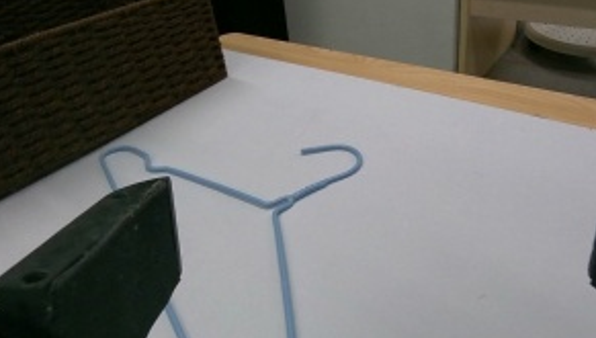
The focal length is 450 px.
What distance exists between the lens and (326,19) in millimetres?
1764

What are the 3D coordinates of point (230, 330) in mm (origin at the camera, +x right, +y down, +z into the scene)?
(-40, 99, 278)

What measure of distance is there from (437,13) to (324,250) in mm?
1369

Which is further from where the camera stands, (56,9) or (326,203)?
(56,9)

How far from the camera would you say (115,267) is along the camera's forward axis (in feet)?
0.243

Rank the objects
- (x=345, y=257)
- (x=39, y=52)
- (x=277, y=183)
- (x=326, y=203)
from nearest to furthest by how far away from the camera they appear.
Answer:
(x=345, y=257), (x=326, y=203), (x=277, y=183), (x=39, y=52)

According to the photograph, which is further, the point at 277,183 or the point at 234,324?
the point at 277,183

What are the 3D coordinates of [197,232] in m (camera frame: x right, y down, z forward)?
(-0.077, 0.049, 0.355)

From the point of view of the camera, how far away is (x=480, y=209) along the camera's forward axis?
0.321m

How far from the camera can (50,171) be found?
0.456m

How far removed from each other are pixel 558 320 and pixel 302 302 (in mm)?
152

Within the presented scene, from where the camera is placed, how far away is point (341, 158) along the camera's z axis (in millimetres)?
403

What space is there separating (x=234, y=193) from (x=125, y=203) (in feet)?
0.990

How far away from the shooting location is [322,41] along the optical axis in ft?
6.033

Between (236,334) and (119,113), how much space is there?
0.306m

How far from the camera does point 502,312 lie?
0.825 feet

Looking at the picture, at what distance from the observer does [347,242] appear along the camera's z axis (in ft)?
1.046
